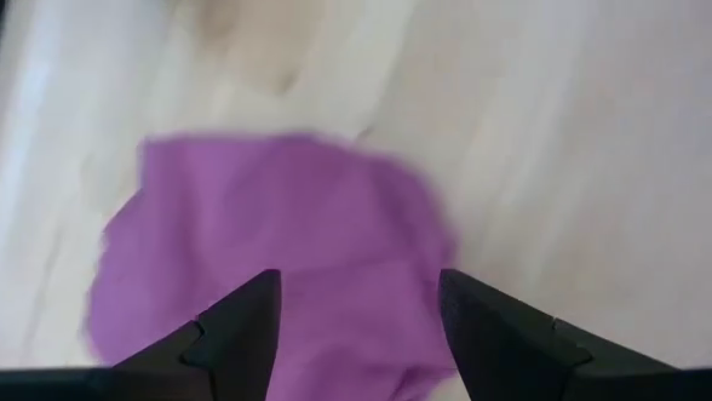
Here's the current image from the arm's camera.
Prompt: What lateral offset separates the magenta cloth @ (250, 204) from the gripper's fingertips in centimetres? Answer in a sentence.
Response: My estimate is 4.4 cm to the left.

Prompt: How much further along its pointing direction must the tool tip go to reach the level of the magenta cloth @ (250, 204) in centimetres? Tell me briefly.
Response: 6.7 cm forward.

